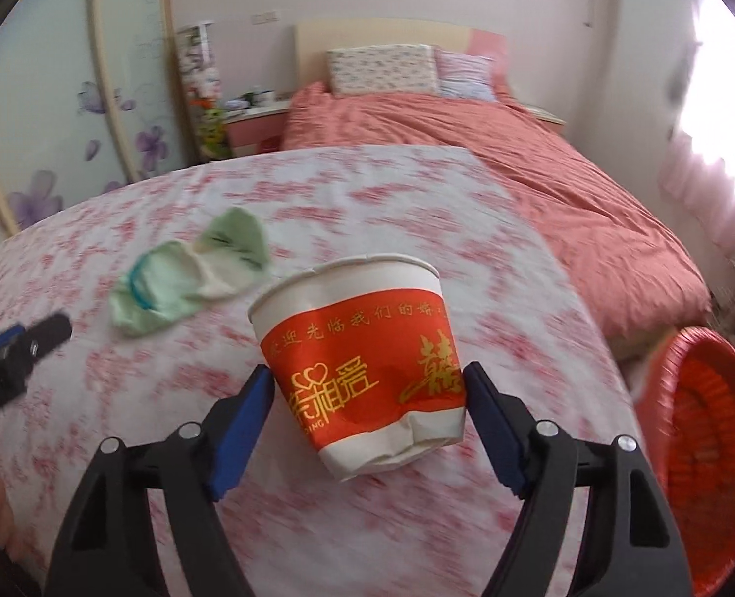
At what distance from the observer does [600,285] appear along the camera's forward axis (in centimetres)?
52.0

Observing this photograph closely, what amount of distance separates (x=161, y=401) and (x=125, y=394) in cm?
3.1

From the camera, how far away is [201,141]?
171.9 centimetres

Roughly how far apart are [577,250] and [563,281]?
533mm

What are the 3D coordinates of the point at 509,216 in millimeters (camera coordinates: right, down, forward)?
(125, -72, 241)

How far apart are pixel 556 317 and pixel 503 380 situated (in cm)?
6.5

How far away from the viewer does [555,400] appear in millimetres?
132

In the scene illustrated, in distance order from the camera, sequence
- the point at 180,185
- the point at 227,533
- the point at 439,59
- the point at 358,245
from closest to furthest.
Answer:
1. the point at 227,533
2. the point at 358,245
3. the point at 180,185
4. the point at 439,59

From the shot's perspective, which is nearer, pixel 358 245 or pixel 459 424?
pixel 459 424

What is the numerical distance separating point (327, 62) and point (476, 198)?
193.5 cm

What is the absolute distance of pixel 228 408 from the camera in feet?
0.268

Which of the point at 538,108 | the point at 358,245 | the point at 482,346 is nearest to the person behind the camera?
the point at 482,346

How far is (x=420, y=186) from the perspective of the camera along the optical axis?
0.269 meters

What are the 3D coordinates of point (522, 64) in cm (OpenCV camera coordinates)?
(123.6, -186.8, 165.5)

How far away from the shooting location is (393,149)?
330 mm

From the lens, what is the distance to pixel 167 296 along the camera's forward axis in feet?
0.593

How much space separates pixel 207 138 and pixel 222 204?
79.13 inches

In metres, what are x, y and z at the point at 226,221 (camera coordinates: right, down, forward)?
(-0.103, -0.055, 0.200)

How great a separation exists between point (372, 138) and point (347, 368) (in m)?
1.112

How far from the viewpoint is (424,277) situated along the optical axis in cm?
11.5

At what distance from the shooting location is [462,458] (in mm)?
118

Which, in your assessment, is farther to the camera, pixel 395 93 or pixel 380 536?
pixel 395 93
